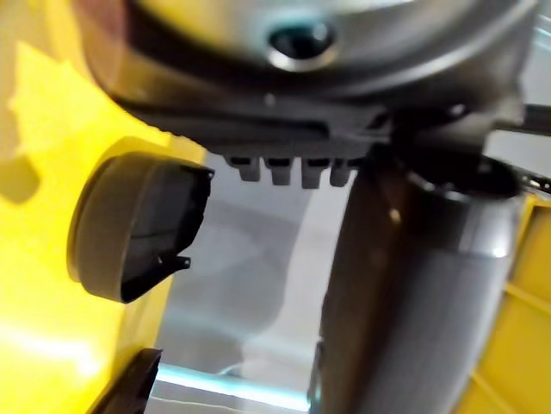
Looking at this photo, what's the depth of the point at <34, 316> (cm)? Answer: I'd estimate 17.0 centimeters.
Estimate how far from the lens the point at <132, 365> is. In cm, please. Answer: Somewhere near 40.4 centimeters.
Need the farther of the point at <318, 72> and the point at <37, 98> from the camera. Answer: The point at <37, 98> is the more distant one.
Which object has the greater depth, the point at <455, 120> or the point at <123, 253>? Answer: The point at <123, 253>, it's more distant.
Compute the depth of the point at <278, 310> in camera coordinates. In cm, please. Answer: Approximately 91.5 centimeters.
